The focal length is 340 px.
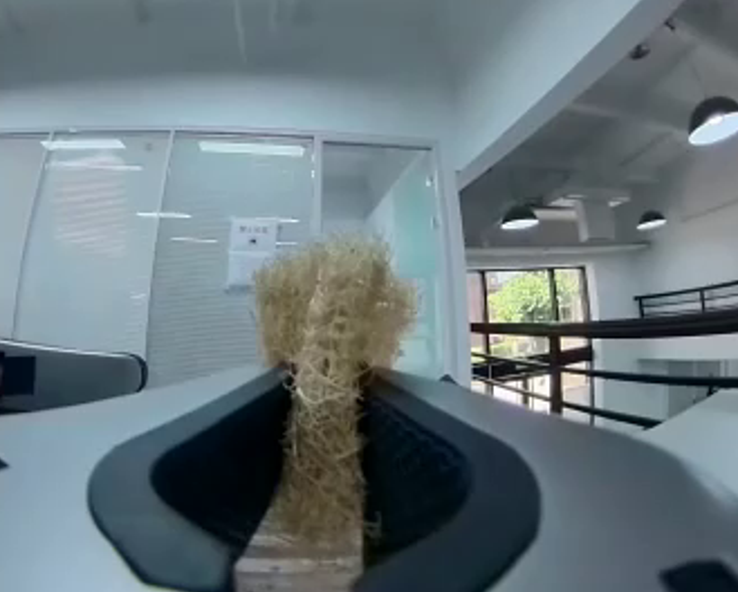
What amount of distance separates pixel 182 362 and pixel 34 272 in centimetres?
136.4

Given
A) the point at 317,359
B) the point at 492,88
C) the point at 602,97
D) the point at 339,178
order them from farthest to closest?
the point at 602,97 > the point at 339,178 > the point at 492,88 > the point at 317,359

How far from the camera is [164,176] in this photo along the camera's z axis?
6.850 ft

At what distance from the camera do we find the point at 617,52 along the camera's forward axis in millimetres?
1139

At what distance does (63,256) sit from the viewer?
6.313ft

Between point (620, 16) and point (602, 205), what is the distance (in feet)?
14.70

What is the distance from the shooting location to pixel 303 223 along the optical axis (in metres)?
2.30

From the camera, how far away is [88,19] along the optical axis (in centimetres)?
182.4

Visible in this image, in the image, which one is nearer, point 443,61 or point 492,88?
point 492,88

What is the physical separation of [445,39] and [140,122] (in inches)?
109.45

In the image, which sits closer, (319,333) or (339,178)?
(319,333)

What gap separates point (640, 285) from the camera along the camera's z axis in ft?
20.35

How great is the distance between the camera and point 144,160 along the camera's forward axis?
205.6cm

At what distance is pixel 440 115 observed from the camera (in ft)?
8.31

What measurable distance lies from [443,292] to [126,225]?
236.0cm

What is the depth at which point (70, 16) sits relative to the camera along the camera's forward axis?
173.6 centimetres

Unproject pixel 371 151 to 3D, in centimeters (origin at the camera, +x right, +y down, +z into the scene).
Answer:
(3.3, -111.1, 246.4)

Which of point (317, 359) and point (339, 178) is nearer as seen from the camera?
point (317, 359)

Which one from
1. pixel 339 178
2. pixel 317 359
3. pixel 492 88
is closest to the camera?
pixel 317 359

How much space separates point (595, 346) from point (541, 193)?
3089 millimetres

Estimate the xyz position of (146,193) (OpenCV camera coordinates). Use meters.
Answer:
(-1.606, -0.665, 2.062)

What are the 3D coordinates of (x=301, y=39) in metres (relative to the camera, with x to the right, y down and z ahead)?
(-0.550, -2.171, 2.303)

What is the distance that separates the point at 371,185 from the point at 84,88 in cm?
265.2
